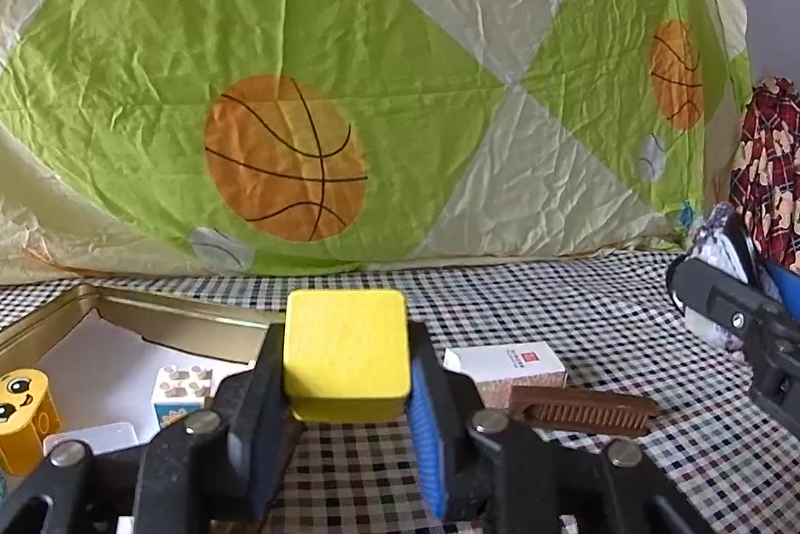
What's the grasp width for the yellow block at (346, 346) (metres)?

0.030 m

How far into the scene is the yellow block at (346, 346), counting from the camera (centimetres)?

10.5 cm

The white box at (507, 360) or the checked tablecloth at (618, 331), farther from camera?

the checked tablecloth

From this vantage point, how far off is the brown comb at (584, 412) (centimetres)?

23.3 cm

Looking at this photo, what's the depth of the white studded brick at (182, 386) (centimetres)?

21.8 cm

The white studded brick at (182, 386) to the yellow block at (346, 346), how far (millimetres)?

154 mm

